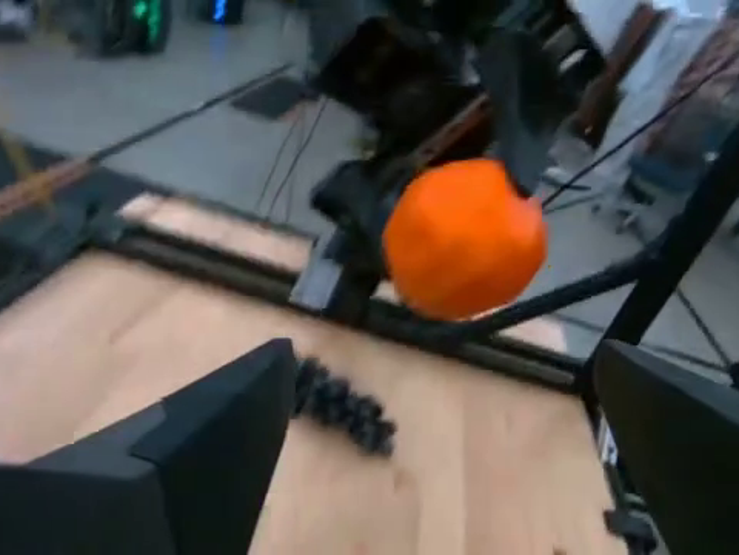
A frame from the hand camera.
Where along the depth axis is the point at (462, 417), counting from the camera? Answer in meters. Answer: 0.613 meters
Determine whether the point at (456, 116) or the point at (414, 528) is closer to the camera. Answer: The point at (456, 116)
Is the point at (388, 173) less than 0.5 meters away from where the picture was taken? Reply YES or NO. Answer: YES
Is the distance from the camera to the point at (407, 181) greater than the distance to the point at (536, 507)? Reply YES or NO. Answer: NO
